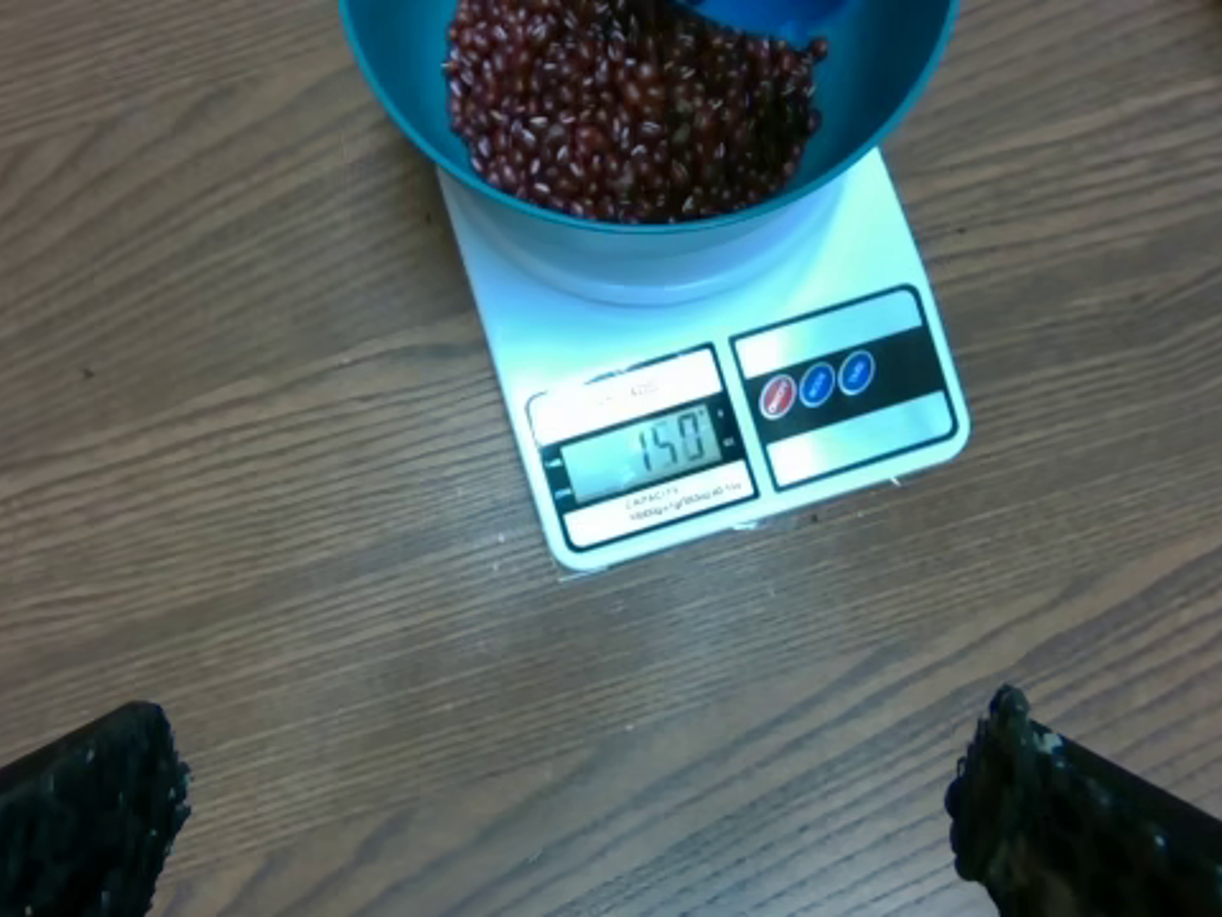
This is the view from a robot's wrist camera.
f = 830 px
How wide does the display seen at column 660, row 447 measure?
roughly 0.8 in
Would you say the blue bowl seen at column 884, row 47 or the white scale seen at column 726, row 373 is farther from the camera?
the white scale
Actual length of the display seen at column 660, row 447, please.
roughly 2.1 in
